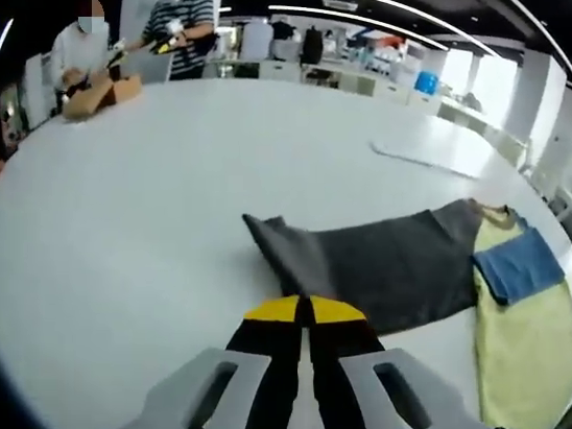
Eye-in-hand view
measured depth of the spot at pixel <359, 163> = 352 millimetres
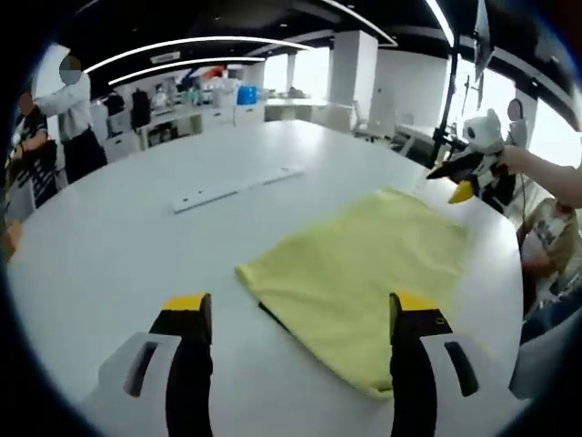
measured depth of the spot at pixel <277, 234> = 270 millimetres
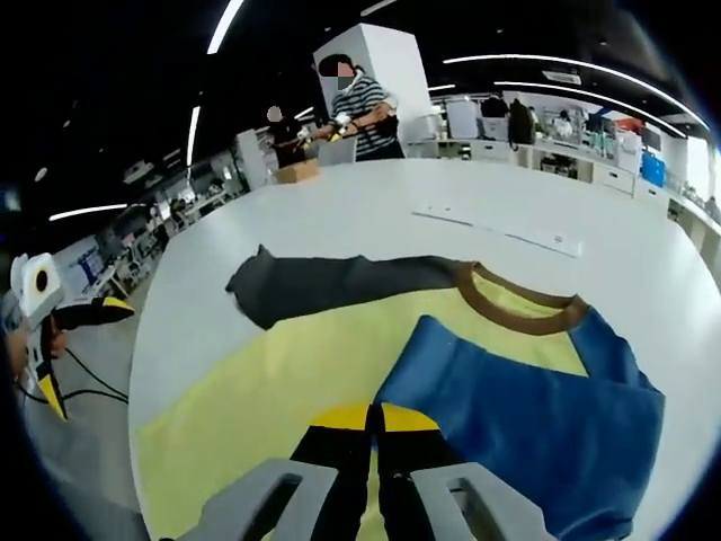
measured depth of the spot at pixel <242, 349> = 215 millimetres
